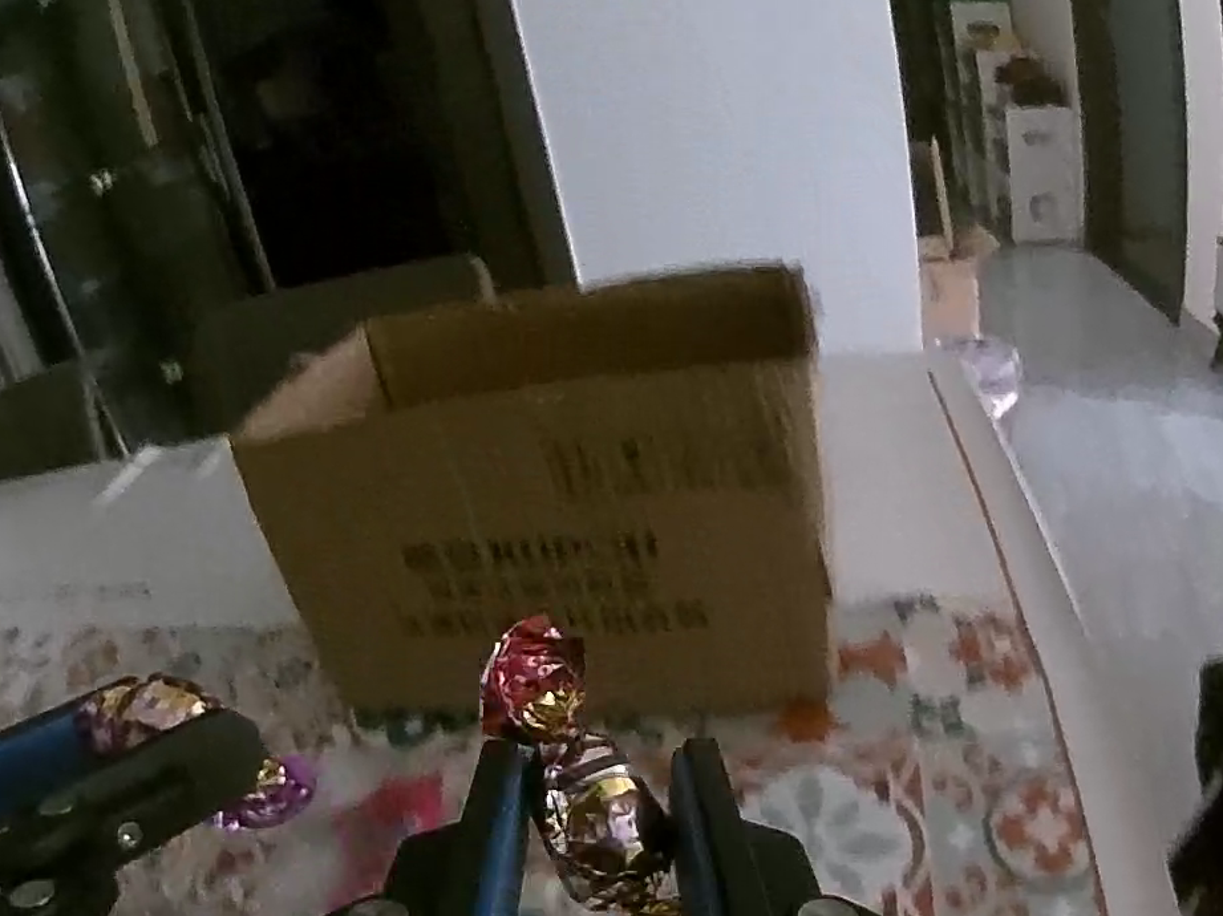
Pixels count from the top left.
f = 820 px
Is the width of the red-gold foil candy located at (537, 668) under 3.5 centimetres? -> yes
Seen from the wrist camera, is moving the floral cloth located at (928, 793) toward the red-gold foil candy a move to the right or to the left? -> left
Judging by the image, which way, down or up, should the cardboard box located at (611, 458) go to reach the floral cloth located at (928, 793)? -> down
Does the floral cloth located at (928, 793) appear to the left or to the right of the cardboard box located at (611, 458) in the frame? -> right
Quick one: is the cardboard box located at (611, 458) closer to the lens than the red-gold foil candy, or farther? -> farther
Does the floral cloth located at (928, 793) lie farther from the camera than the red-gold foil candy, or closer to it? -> farther
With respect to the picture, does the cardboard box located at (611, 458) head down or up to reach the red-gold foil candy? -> down
